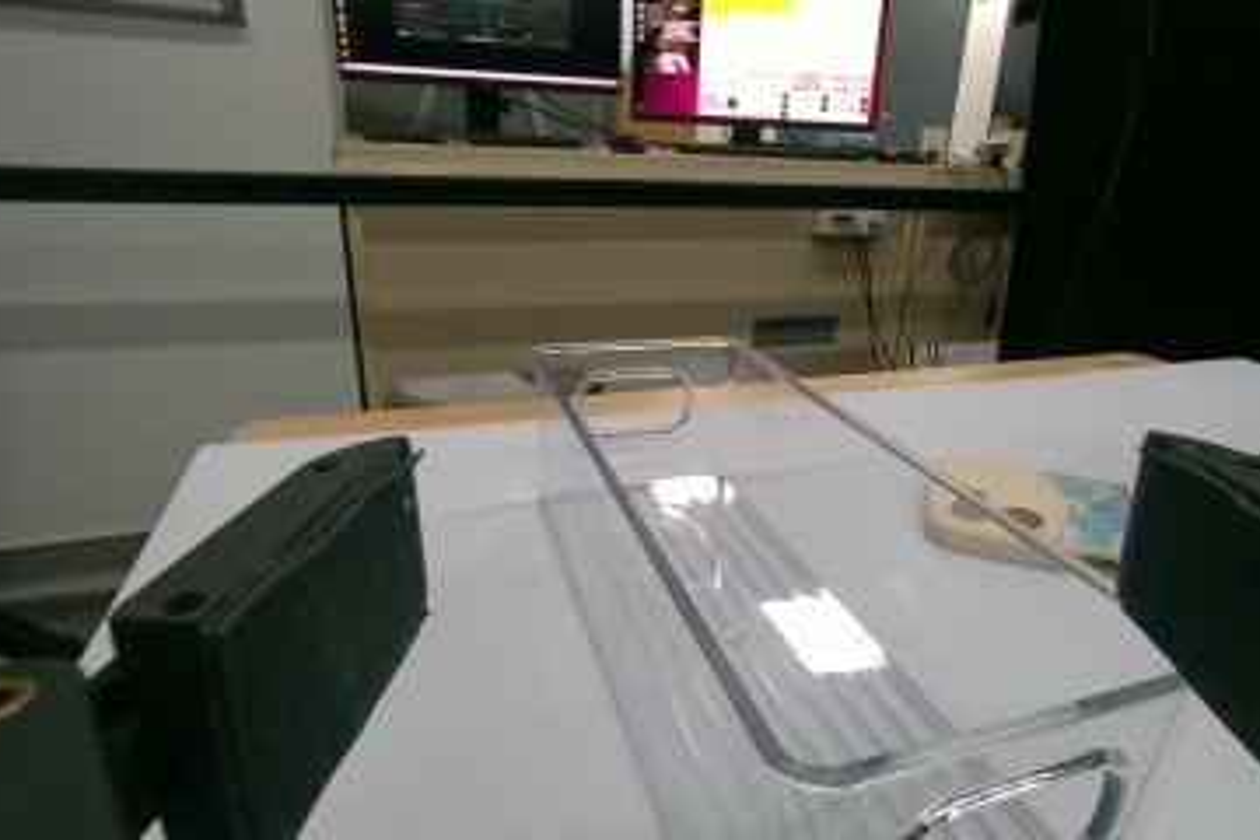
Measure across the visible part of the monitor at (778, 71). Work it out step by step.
Physical size ≈ 61.4 cm
Edge pixels: (635, 71), (880, 71)
Size in the image = 880 - 635 = 245 px
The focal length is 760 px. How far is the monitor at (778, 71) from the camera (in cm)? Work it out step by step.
Depth = focal length · physical size / size in the image = 760 · 61.4 / 245 = 190.5 cm
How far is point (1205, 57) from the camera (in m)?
1.374
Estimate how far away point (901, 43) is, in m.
4.605
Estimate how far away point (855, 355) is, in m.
1.807
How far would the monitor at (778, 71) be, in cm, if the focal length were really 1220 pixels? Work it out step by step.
Depth = focal length · physical size / size in the image = 1220 · 61.4 / 245 = 305.7 cm
